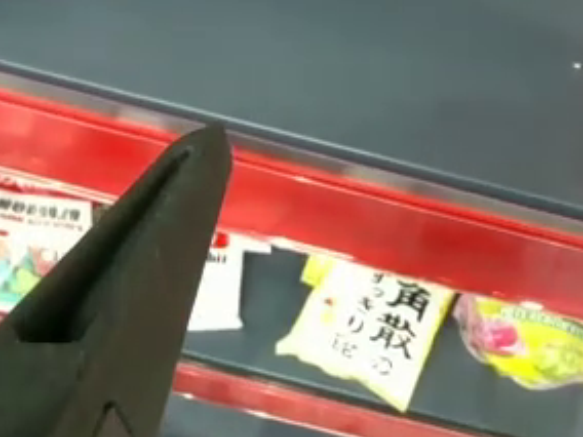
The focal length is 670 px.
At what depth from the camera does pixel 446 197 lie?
26.0 centimetres

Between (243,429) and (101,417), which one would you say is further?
(243,429)

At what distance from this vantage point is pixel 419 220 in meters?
0.266

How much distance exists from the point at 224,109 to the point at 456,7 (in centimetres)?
11.9

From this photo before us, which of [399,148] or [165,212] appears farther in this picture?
[399,148]

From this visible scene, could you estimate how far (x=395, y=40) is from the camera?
0.299m

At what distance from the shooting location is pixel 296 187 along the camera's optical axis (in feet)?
0.906

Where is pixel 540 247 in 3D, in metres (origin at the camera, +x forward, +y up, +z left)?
(0.254, -0.012, -0.097)

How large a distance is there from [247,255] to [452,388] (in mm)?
242

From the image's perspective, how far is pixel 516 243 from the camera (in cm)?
25.6

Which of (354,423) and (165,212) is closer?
(165,212)

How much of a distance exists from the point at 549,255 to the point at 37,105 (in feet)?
0.693

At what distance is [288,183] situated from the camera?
0.906 ft

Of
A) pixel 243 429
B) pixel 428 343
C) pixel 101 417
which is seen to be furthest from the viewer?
pixel 243 429

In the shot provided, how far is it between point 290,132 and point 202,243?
169 millimetres

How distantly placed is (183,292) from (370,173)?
0.546ft

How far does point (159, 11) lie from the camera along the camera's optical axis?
1.033 ft

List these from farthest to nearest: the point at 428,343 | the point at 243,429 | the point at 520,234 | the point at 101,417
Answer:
the point at 243,429 → the point at 428,343 → the point at 520,234 → the point at 101,417

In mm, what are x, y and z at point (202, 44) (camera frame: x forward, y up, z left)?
(304, 76, 37)

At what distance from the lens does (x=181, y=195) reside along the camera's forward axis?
0.342 feet

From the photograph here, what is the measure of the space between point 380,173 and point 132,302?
185 millimetres

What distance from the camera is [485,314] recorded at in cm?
58.5

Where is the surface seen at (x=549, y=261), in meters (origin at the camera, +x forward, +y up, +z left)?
(0.257, -0.018, -0.101)
